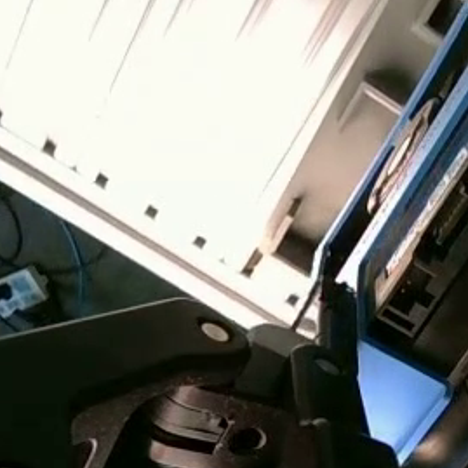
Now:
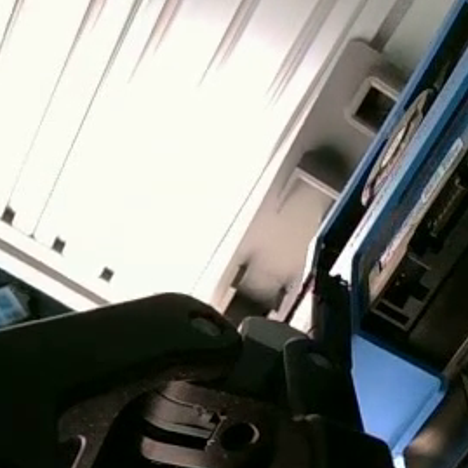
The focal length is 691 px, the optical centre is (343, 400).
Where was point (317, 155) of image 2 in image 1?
[379, 76]
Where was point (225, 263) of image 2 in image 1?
[277, 198]
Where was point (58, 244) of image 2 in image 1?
[101, 179]
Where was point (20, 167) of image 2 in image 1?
[63, 94]
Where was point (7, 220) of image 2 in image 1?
[49, 151]
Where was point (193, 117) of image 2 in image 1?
[249, 36]
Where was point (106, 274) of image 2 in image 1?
[151, 211]
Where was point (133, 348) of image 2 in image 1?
on the gripper
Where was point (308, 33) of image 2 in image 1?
out of view
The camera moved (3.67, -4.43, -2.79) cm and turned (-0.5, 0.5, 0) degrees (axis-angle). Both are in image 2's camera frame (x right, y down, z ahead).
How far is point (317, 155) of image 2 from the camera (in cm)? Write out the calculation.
Same point in image 1: (379, 76)
Lens distortion: small
Corrected for the turn = (379, 76) rotated by (0.5, -0.5, 0) degrees = (373, 69)
Disparity in y = 69 - 155 = -86 px
Pixels from centre = 69 - 400 = -331 px
Depth = (focal length * move down - pixels from centre * move ahead) / disparity = (691 * (-4.43) - (-331) * (-2.79)) / (-86) = (-3061.13 - 923.49) / (-86) = -3984.62 / (-86) = 46.3 cm
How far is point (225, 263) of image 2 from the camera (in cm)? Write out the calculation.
Same point in image 1: (277, 198)
Lens distortion: small
Corrected for the turn = (277, 198) rotated by (0.5, -0.5, 0) degrees = (271, 191)
Disparity in y = 191 - 263 = -72 px
Pixels from centre = 191 - 400 = -209 px
Depth = (focal length * move down - pixels from centre * move ahead) / disparity = (691 * (-4.43) - (-209) * (-2.79)) / (-72) = (-3061.13 - 583.11) / (-72) = -3644.24 / (-72) = 50.6 cm
